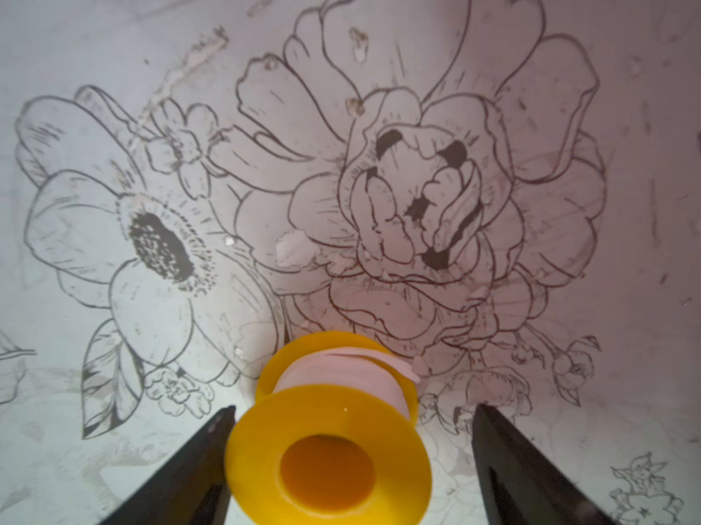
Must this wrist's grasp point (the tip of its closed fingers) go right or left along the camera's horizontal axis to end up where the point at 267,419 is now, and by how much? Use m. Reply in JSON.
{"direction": "left", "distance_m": 0.024}

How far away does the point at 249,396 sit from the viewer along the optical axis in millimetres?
108

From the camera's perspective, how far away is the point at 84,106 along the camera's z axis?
0.278 ft

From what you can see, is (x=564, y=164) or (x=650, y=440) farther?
(x=650, y=440)

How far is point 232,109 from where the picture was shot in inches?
3.27

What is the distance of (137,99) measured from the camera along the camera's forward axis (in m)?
0.08

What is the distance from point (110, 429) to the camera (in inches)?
4.55

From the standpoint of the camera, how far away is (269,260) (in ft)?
0.31

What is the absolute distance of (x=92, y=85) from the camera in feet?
0.27

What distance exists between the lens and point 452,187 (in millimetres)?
86

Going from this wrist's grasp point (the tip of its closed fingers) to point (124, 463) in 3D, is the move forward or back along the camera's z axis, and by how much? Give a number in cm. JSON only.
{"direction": "forward", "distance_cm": 2.4}

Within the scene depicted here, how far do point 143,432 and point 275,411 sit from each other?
0.07 metres

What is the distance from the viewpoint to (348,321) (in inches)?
3.88

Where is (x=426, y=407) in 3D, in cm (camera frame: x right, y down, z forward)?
(2.7, 4.8, 10.6)

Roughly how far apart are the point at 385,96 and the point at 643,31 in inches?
2.64

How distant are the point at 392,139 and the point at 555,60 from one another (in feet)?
0.15

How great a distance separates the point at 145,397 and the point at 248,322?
5.1cm

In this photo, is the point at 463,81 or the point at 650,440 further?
the point at 650,440

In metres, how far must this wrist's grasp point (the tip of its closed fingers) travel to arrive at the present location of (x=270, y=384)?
0.03

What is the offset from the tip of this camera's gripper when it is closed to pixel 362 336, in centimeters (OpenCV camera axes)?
(0.2, -2.6, 0.4)

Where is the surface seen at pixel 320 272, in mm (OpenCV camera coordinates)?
(-10, 3, 95)

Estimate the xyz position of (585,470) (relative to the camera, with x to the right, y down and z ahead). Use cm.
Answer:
(8.8, 7.3, 11.0)

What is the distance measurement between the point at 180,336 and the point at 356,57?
0.10 metres

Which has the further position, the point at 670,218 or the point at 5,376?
the point at 5,376

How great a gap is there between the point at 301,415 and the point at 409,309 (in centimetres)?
4.4
